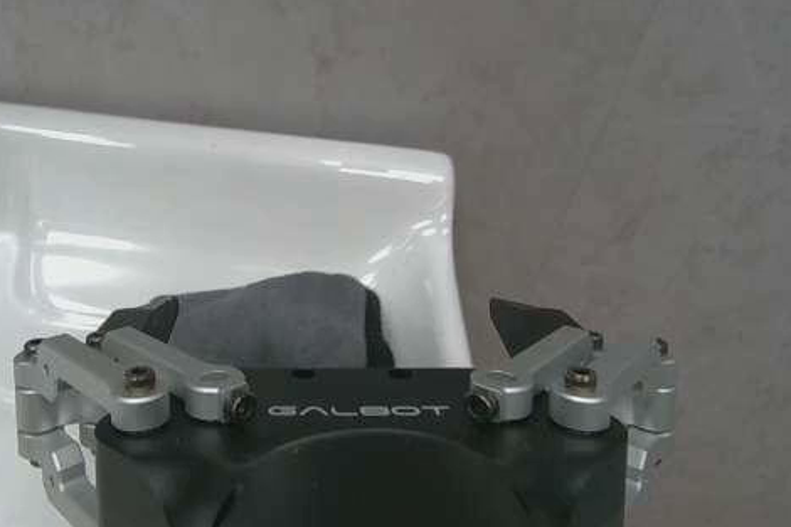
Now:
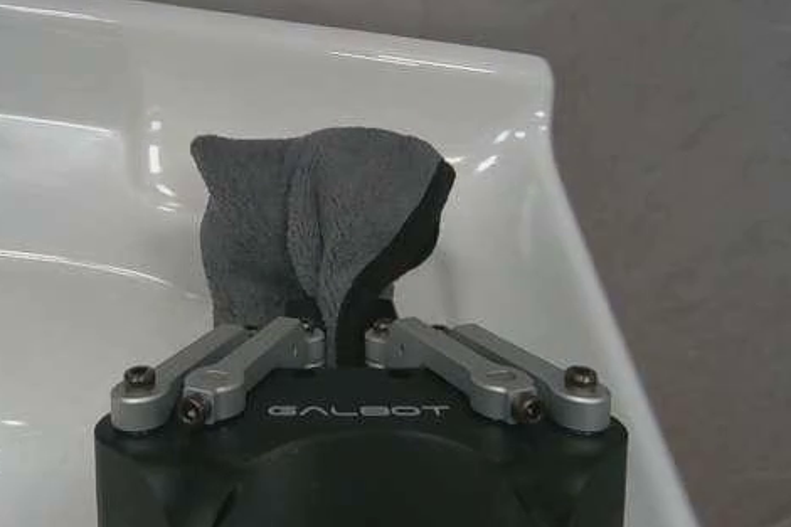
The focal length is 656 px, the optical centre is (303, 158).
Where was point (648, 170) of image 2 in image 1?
[585, 264]
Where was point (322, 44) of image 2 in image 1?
[214, 147]
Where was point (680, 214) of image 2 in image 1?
[627, 308]
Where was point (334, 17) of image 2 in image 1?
[232, 118]
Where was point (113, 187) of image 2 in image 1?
out of view
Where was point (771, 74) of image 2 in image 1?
[697, 165]
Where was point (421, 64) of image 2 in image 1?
[317, 165]
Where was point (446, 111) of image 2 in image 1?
[345, 213]
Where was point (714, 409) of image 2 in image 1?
[701, 515]
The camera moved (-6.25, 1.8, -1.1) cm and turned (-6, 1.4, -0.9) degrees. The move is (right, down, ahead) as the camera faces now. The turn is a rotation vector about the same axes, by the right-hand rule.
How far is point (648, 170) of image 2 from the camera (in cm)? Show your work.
Match in image 1: (585, 264)
Lens distortion: small
Without the rotation = (585, 264) rotated by (6, -1.4, 0.9) degrees = (562, 198)
Shift in x = 562 − 648 = -86 px
Pixels from centre = 562 − 303 = 259 px
Depth = (focal length × move right − pixels from centre × move ahead) ÷ shift = (656 × (-6.25) − 259 × (-1.1)) ÷ (-86) = (-4100 − (-284.9)) ÷ (-86) = -3815.1 ÷ (-86) = 44.4 cm
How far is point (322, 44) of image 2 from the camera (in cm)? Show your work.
Match in image 1: (214, 147)
Lens distortion: small
Without the rotation = (214, 147) rotated by (6, -1.4, 0.9) degrees = (198, 76)
Shift in x = 198 − 322 = -124 px
Pixels from centre = 198 − 303 = -105 px
Depth = (focal length × move right − pixels from centre × move ahead) ÷ shift = (656 × (-6.25) − (-105) × (-1.1)) ÷ (-124) = (-4100 − 115.5) ÷ (-124) = -4215.5 ÷ (-124) = 34.0 cm
